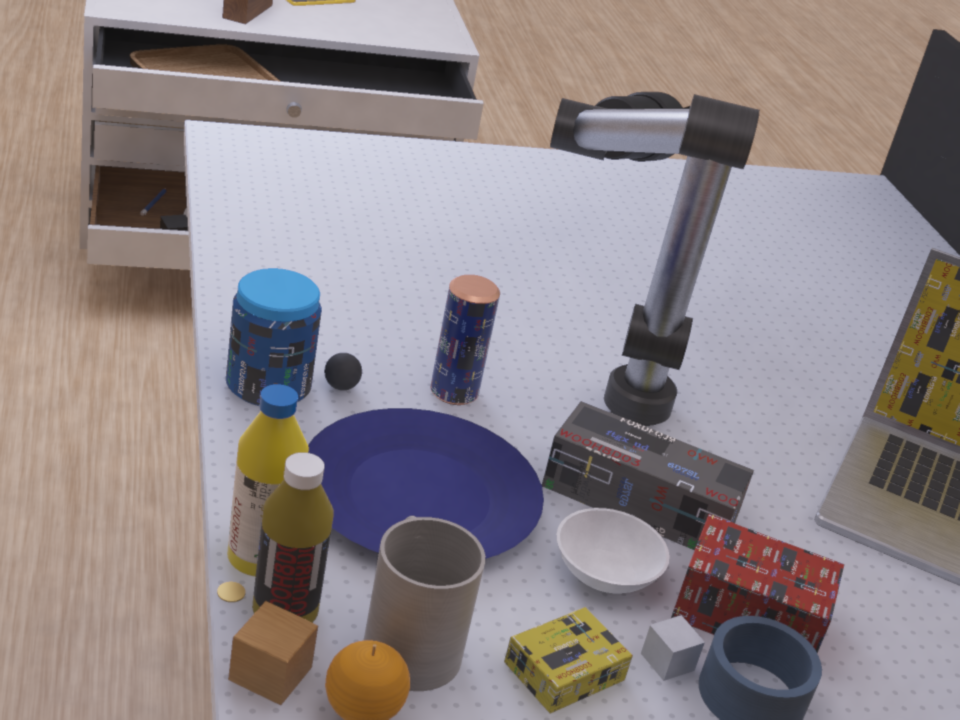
How far apart are the coin at [231, 592] and the cube at [272, 653] in real space, point to point? Tell me briefly.
approx 127 millimeters
Can you tell how far the box at [567, 659] is from the camera? Tell me briefly.
About 1130 millimeters from the camera.
Checking: how far is the coin at [231, 592] from my camera right now? Answer in a sentence.
It's 1167 millimeters away.
Depth of the cube at [272, 653] from the viewer? Tell me briefly.
Maybe 1054 millimeters.
